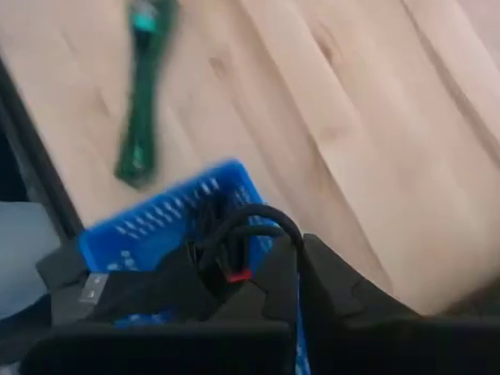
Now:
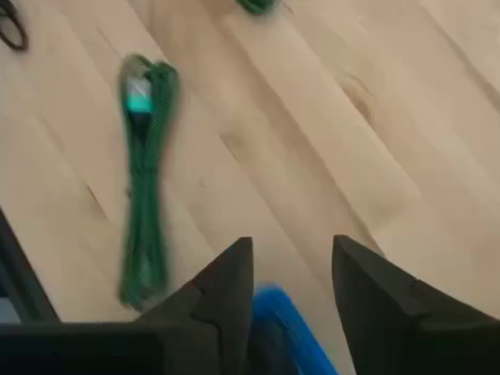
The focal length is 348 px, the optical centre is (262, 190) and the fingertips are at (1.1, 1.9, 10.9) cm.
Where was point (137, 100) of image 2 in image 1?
[143, 21]
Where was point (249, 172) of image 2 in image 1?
[230, 92]
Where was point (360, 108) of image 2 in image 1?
[325, 52]
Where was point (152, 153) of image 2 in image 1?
[151, 65]
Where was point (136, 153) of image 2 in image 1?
[139, 64]
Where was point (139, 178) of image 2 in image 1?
[139, 86]
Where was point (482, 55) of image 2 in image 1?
[426, 15]
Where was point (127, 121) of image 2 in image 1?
[133, 36]
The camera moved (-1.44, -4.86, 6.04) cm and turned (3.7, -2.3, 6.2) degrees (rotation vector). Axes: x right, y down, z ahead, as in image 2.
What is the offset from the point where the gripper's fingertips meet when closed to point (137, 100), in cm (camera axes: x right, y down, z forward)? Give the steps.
In image 1: (143, 21)
Lens distortion: small
With the camera's turn undone = (143, 21) rotated by (-3.7, 2.3, -6.2) degrees = (146, 62)
Parallax in y = 62 - 100 = -38 px
Pixels from centre = 62 - 190 = -128 px
Depth = (focal length * move down - pixels from centre * move ahead) / parallax = (348 * (-4.86) - (-128) * 6.04) / (-38) = (-1691.28 - (-773.12)) / (-38) = -918.16 / (-38) = 24.2 cm
Right of the camera = (x - centre x) * depth / focal length = (137 - 262) * 24.2 / 348 = -8.7 cm
Down from the camera = (y - centre y) * depth / focal length = (100 - 190) * 24.2 / 348 = -6.3 cm
Offset = (right, down, depth) - fingertips = (-8.7, -6.3, 24.2) - (1.1, 1.9, 10.9) = (-9.8, -8.2, 13.3) cm
Between the fingers? no
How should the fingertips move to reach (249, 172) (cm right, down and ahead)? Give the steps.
In image 1: (230, 92)
Lens distortion: small
With the camera's turn undone = (230, 92) rotated by (-3.7, 2.3, -6.2) degrees = (235, 119)
Parallax in y = 119 - 172 = -53 px
Pixels from centre = 119 - 190 = -71 px
Depth = (focal length * move down - pixels from centre * move ahead) / parallax = (348 * (-4.86) - (-71) * 6.04) / (-53) = (-1691.28 - (-428.84)) / (-53) = -1262.44 / (-53) = 23.8 cm
Right of the camera = (x - centre x) * depth / focal length = (249 - 262) * 23.8 / 348 = -0.9 cm
Down from the camera = (y - centre y) * depth / focal length = (172 - 190) * 23.8 / 348 = -1.2 cm
Offset = (right, down, depth) - fingertips = (-0.9, -1.2, 23.8) - (1.1, 1.9, 10.9) = (-2.0, -3.1, 12.9) cm
Between the fingers? no
